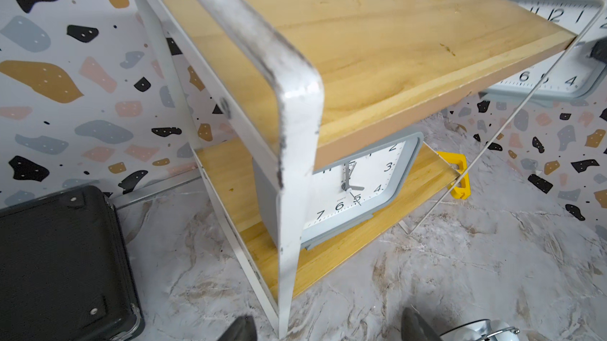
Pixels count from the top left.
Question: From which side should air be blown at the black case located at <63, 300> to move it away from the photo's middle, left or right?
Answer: right

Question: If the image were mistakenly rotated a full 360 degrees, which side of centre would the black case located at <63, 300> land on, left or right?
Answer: left

